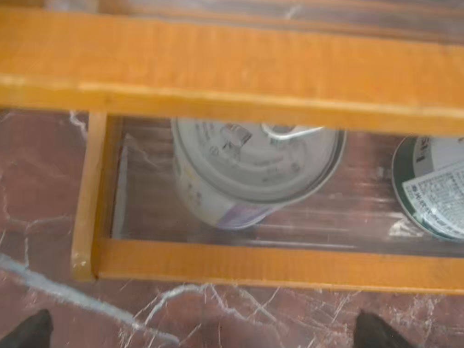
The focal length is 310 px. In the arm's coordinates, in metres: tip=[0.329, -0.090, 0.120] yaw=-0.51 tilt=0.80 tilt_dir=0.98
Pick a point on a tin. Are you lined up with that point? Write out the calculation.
Tin: pixel (246, 167)
Going straight down, the gripper lands at: (186, 298)
Error right in the image ≈ 0.019 m
Error up in the image ≈ 0.053 m
Image right, in the arm's axes = (cos(yaw), sin(yaw)) = (cos(-0.51), sin(-0.51)) = (0.873, -0.488)
Image up, in the arm's axes = (-sin(yaw), cos(yaw)) = (0.488, 0.873)
Move = error right × image right + error up × image up = 0.019 × (0.873, -0.488) + 0.053 × (0.488, 0.873) = (0.042, 0.037) m
Target = tip + move = (0.329, -0.090) + (0.042, 0.037) = (0.371, -0.053) m
Length of the move = √(0.042² + 0.037²) = 0.056 m
Lined up (within 0.02 m)? 0.056 ≥ 0.02, so no
